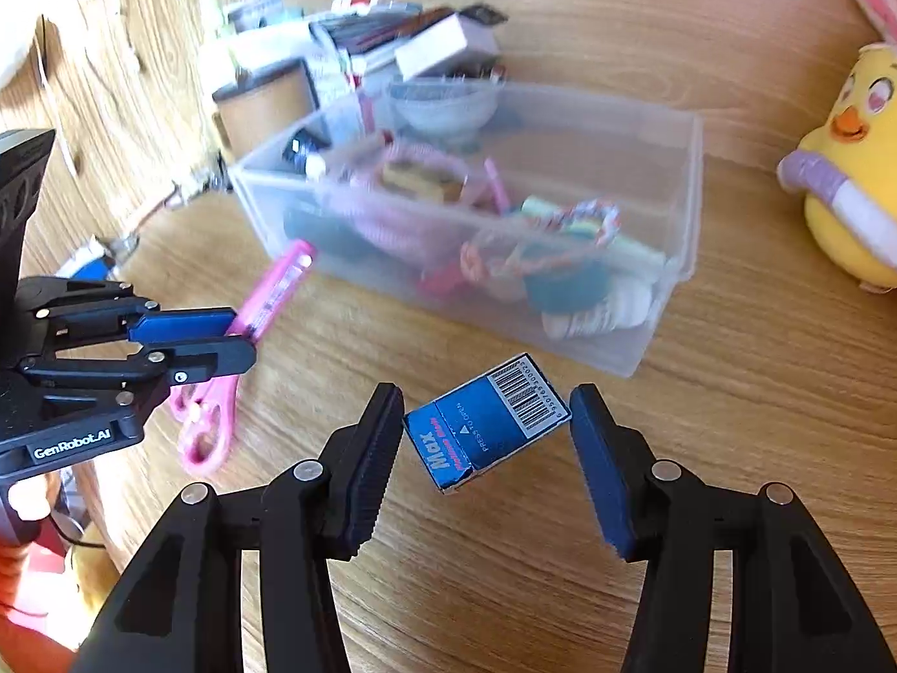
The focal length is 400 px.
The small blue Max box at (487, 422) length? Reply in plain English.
Around 4.7 cm, longest side.
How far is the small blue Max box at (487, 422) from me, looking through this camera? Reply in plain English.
Estimated at 11.7 cm.
